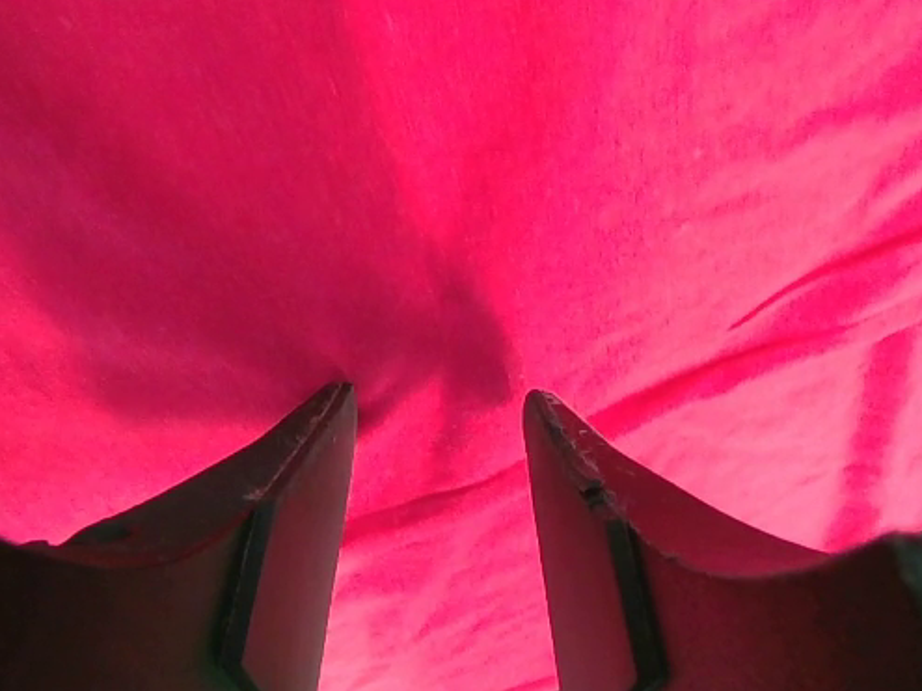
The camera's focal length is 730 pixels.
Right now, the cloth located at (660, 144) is 68 mm from the gripper tips.
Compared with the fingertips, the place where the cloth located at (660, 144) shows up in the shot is higher.
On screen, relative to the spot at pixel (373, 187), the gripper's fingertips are lower.
